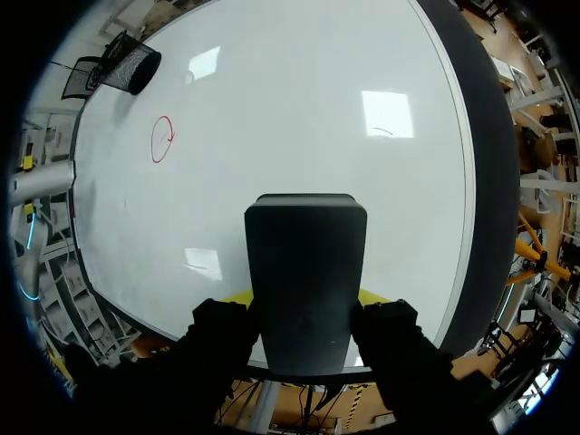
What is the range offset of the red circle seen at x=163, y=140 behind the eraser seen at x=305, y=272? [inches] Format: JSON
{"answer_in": 3.7}
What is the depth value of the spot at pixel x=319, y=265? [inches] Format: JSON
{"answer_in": 3.0}
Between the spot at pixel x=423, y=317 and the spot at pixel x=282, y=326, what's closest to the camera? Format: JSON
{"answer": "spot at pixel x=282, y=326"}
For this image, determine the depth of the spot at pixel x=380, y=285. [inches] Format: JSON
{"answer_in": 6.6}
